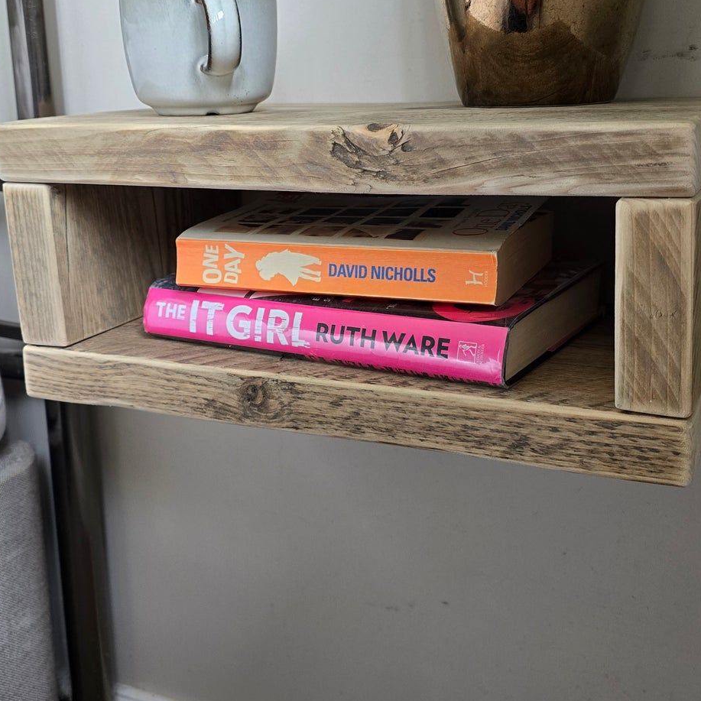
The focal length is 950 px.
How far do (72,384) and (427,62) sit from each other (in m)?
0.38

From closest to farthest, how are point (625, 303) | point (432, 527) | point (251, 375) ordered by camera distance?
point (625, 303) → point (251, 375) → point (432, 527)

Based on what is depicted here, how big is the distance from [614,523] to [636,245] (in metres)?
0.40

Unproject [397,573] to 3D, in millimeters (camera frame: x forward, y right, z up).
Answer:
(908, 44, -211)

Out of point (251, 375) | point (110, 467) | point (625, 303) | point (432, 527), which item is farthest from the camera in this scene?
point (110, 467)

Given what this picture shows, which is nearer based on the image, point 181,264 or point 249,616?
point 181,264

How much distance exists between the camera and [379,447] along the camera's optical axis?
88 cm

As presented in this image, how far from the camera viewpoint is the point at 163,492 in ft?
3.33

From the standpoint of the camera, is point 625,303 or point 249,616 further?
point 249,616

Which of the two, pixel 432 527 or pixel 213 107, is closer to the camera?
pixel 213 107

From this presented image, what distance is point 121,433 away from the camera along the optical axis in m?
1.02

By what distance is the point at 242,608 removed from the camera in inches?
39.5

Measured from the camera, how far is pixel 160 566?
41.0 inches

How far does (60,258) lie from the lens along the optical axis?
2.09 feet

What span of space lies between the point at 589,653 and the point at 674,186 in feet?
1.72

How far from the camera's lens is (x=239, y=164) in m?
0.54

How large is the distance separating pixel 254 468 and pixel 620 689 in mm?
392

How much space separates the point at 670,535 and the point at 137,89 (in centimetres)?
54

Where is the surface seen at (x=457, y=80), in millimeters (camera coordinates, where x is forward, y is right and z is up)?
(622, 71, 179)

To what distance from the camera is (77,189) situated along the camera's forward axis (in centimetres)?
65

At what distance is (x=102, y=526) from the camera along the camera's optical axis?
1040mm

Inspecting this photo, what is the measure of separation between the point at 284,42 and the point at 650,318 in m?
0.47

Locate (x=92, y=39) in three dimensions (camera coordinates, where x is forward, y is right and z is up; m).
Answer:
(0.90, -0.25, 0.30)
